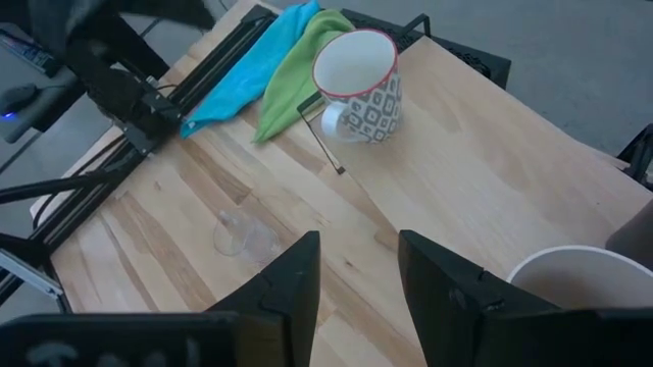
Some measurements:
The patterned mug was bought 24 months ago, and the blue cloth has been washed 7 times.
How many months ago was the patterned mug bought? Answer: The patterned mug was bought 24 months ago.
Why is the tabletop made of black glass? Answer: It isn't; it's light wood.
How much should the end effector move right or left, up or down, and forward or back to get to the spot at pixel 584,283? Answer: 14.7 cm right, 7.2 cm down and 7.2 cm forward
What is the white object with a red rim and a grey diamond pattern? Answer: It is a mug.
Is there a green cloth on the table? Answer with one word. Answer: Yes
